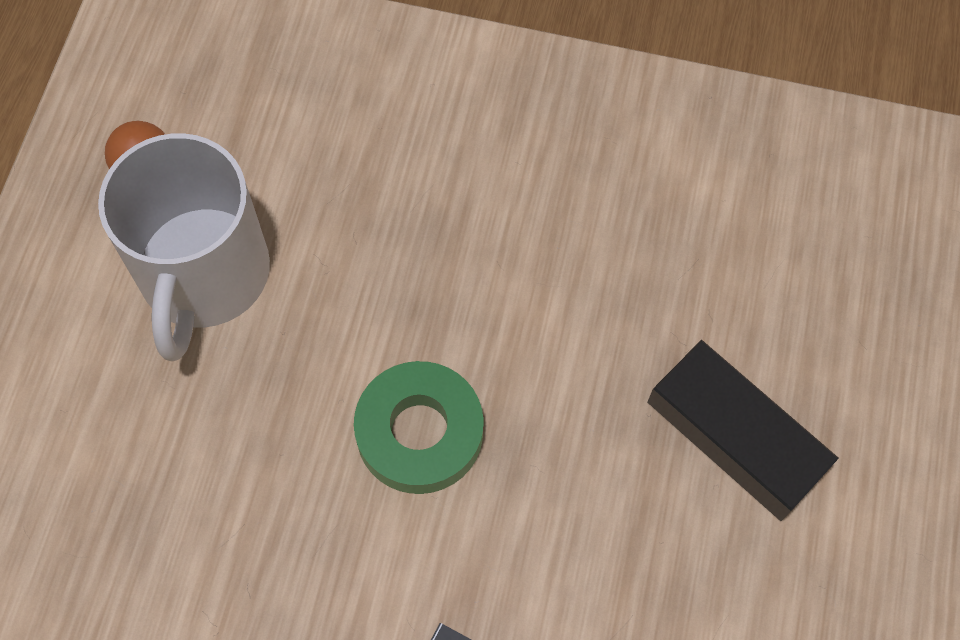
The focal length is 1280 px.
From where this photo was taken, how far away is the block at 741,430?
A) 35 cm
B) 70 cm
B) 70 cm
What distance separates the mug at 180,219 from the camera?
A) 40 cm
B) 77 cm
B) 77 cm
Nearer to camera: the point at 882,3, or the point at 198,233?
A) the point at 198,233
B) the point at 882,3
A) the point at 198,233
